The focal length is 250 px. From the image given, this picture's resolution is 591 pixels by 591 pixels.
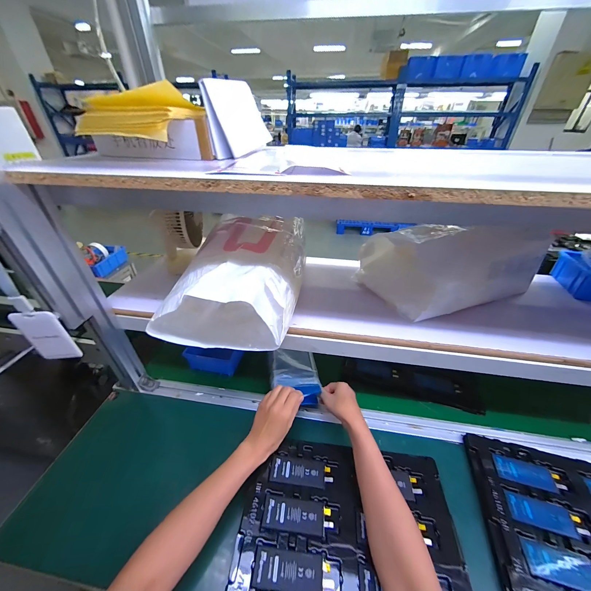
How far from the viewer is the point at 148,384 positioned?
62.1 cm

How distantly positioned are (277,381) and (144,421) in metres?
0.373

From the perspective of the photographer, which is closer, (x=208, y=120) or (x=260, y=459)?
(x=208, y=120)

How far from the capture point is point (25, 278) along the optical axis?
1.269 ft

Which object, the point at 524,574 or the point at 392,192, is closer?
the point at 392,192

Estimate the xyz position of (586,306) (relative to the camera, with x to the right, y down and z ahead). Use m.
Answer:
(0.592, 0.023, 0.509)

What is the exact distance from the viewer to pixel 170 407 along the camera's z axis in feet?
2.266

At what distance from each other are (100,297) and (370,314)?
1.819ft

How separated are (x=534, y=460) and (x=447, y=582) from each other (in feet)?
0.959

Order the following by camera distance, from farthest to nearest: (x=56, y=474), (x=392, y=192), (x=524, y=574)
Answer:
(x=56, y=474) > (x=524, y=574) > (x=392, y=192)

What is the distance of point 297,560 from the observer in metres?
0.362

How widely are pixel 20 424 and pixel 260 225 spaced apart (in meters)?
1.130

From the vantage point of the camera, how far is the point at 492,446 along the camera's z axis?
0.496m

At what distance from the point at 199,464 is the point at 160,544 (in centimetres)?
41.3

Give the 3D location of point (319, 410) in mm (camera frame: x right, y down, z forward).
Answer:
(55, 269, 585)

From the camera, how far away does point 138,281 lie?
1.990ft

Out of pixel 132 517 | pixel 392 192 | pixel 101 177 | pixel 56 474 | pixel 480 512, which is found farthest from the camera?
pixel 132 517

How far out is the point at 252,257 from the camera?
423mm

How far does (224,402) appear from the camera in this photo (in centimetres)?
61.0

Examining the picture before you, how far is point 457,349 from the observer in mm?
431

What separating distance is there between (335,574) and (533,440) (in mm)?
473

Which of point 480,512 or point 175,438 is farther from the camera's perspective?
point 175,438

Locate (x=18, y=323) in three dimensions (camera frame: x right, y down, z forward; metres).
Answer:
(-0.455, 0.046, 0.411)
